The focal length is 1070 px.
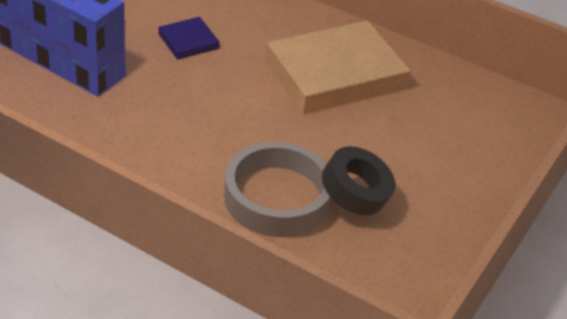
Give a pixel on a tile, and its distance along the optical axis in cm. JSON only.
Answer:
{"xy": [188, 38], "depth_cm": 106.2}

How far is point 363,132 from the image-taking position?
0.995 m

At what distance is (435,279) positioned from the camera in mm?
872

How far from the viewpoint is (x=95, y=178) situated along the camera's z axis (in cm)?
84.6

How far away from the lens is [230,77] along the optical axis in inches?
40.87

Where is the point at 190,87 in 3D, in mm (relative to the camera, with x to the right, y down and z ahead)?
(-89, -69, 1021)

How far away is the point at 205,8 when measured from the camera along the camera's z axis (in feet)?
3.667

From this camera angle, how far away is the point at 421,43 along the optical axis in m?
1.104

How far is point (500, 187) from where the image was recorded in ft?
3.144

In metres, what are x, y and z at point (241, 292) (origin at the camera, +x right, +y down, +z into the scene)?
(-0.032, 0.102, 0.827)

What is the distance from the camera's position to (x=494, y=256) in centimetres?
80.9

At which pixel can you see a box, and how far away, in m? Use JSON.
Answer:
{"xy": [44, 14], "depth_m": 0.976}
